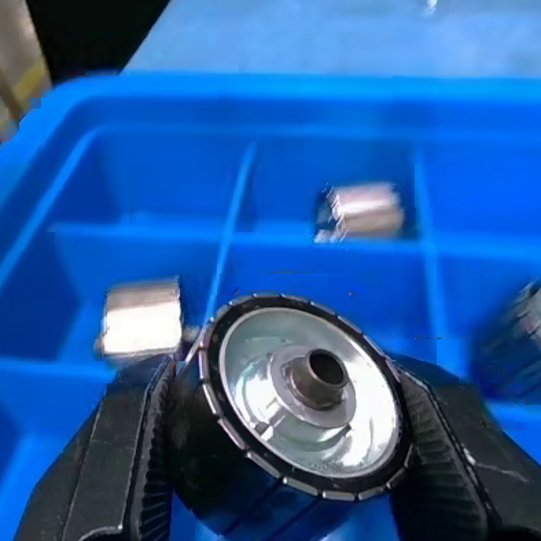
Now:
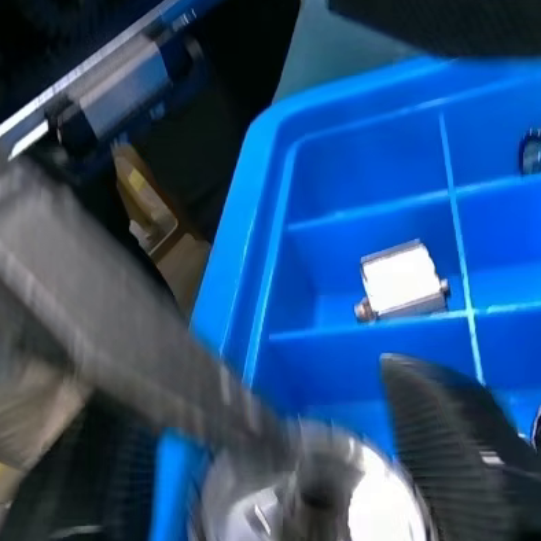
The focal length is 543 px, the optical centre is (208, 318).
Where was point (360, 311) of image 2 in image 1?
[96, 345]
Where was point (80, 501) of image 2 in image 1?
on the gripper
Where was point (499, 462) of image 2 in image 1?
on the gripper
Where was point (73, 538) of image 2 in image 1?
on the gripper
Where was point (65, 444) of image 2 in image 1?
on the gripper
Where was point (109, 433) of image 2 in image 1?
on the gripper
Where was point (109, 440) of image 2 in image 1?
on the gripper
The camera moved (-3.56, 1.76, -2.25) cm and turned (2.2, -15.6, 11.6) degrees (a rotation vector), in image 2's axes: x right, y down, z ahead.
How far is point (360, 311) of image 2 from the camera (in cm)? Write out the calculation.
In image 1: (96, 345)
Lens distortion: small
Without the rotation = (96, 345) rotated by (-2.2, 15.6, -11.6) degrees = (254, 372)
Parallax in x = 254 - 360 = -106 px
Pixels from centre = 254 - 208 = 46 px
Depth = (focal length × move right - pixels from centre × move ahead) / parallax = (543 × (-3.56) - 46 × (-2.25)) / (-106) = (-1933.08 - (-103.5)) / (-106) = -1829.58 / (-106) = 17.3 cm
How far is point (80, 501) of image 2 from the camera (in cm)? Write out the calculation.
In image 1: it moves with the camera, so can't triangulate
Estimated depth ≈ 6.9 cm
